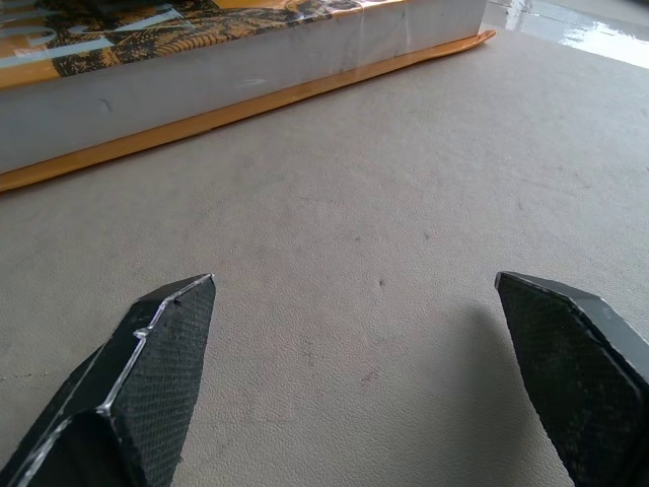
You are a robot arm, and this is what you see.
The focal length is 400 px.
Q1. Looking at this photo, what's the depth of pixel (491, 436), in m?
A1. 0.087

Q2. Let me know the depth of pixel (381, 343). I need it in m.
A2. 0.103

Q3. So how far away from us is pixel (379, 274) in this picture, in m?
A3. 0.118

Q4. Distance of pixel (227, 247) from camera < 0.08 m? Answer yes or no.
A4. No

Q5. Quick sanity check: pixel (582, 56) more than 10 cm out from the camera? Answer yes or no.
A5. Yes

